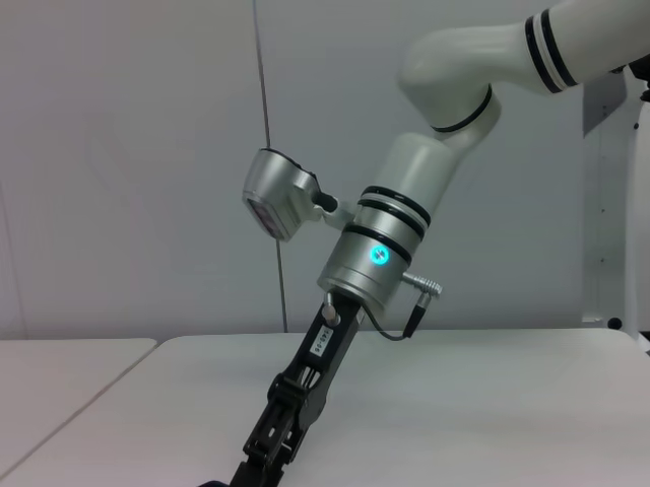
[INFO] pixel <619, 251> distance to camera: 171.0 cm.
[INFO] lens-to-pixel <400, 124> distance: 77.7 cm.
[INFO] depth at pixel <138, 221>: 84.5 cm.
